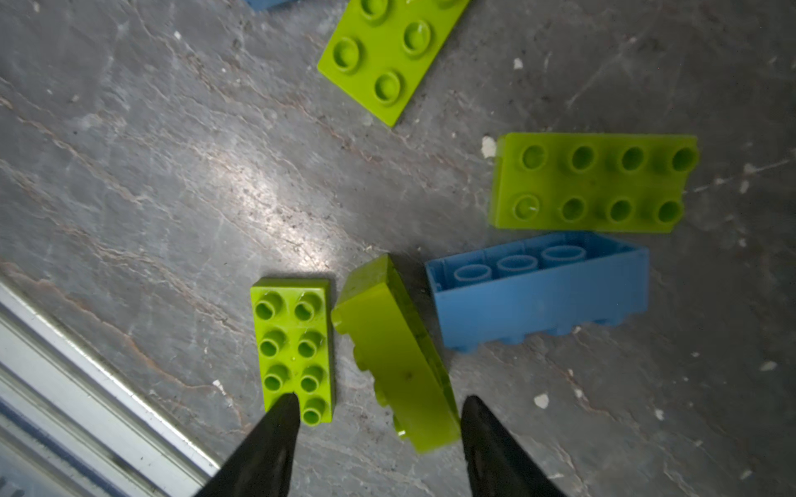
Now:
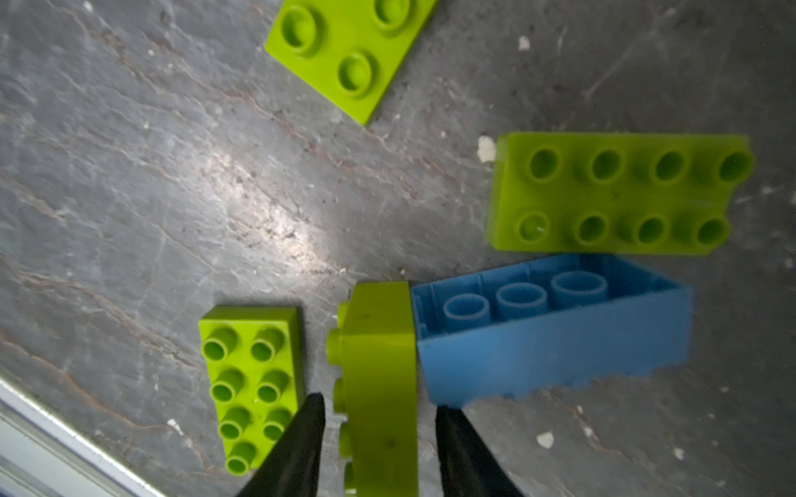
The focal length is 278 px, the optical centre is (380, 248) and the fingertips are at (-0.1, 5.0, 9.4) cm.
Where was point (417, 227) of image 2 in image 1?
[431, 211]
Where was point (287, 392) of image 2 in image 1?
[321, 349]
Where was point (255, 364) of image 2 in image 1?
[296, 324]
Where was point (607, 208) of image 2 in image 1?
[585, 192]
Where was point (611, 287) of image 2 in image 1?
[589, 254]
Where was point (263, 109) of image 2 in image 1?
[309, 115]
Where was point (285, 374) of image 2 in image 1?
[320, 334]
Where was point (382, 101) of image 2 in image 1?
[405, 108]
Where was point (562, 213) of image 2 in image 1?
[549, 197]
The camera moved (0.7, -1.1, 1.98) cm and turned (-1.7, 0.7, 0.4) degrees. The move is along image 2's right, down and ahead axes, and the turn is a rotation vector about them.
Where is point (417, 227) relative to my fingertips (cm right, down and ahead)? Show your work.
Match in image 1: (431, 211)
Lens distortion: small
Corrected for the turn = (431, 211) rotated by (1.7, -0.7, -0.4) degrees = (427, 202)
Parallax in y = 202 - 227 = -25 px
Pixels from centre = 202 - 248 = -46 px
Depth = (focal length * move down - pixels from centre * move ahead) / parallax = (278 * (-1.1) - (-46) * 1.98) / (-25) = (-305.8 - (-91.08)) / (-25) = -214.72 / (-25) = 8.6 cm
Right of the camera = (x - centre x) * depth / focal length = (417 - 380) * 8.6 / 278 = 1.1 cm
Down from the camera = (y - centre y) * depth / focal length = (227 - 248) * 8.6 / 278 = -0.6 cm
Offset = (right, down, depth) - fingertips = (1.1, -0.6, 8.6) - (-0.1, 5.0, 9.4) = (1.2, -5.6, -0.8) cm
If I closed now, would that point be between the fingertips? no
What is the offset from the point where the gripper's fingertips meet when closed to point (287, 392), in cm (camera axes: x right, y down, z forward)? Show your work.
Match in image 1: (321, 349)
Lens distortion: small
Corrected for the turn = (321, 349) rotated by (1.7, -0.7, -0.4) degrees = (319, 340)
Parallax in y = 340 - 392 = -52 px
Pixels from centre = 340 - 248 = 92 px
Depth = (focal length * move down - pixels from centre * move ahead) / parallax = (278 * (-1.1) - 92 * 1.98) / (-52) = (-305.8 - 182.16) / (-52) = -487.96 / (-52) = 9.4 cm
Right of the camera: about -3.2 cm
Down from the camera: about 4.6 cm
Offset = (right, down, depth) - fingertips = (-3.2, 4.6, 9.4) - (-0.1, 5.0, 9.4) = (-3.1, -0.4, 0.0) cm
If I closed now, would that point be between the fingertips? maybe
